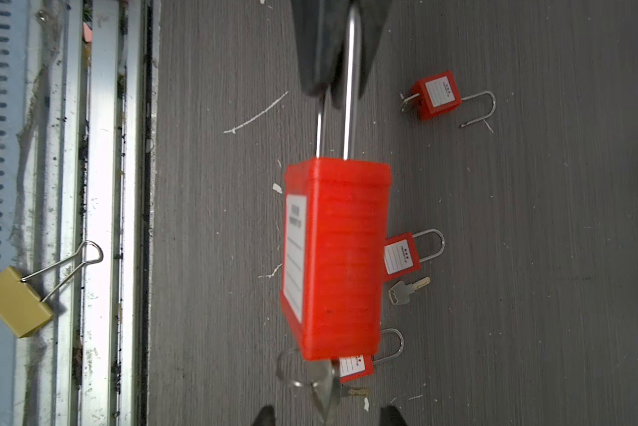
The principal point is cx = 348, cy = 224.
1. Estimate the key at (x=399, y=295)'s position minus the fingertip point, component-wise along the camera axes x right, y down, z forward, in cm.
7.5, 1.3, 26.7
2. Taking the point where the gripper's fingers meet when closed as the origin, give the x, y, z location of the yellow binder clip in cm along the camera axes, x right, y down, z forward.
-25.8, -0.8, 16.7
